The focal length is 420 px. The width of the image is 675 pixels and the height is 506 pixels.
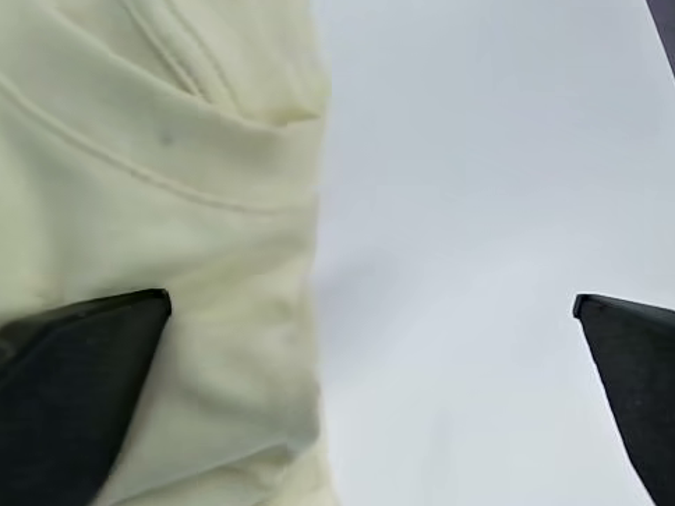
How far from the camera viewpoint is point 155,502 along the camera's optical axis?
9.6 cm

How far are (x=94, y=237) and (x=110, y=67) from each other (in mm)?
39

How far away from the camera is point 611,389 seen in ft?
0.264

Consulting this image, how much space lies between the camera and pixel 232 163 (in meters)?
0.113

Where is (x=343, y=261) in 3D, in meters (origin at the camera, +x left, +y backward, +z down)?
(-0.002, -0.142, 0.003)

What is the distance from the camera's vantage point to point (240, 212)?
0.113 m

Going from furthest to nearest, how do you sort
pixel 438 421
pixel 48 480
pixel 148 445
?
pixel 438 421, pixel 148 445, pixel 48 480

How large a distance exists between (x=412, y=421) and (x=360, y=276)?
53 millimetres

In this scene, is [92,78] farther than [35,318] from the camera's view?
Yes

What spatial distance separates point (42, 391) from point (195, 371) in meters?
0.032

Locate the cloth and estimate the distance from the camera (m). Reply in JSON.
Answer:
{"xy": [99, 127], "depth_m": 0.102}

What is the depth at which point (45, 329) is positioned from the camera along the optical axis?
66 millimetres

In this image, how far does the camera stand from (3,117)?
9.7cm

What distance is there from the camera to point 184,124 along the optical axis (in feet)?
0.352

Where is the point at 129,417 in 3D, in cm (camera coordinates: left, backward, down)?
(4.0, -8.4, 3.2)

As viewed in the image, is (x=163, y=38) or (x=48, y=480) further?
(x=163, y=38)

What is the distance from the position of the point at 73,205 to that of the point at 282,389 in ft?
0.203

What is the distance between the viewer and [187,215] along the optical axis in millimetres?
106
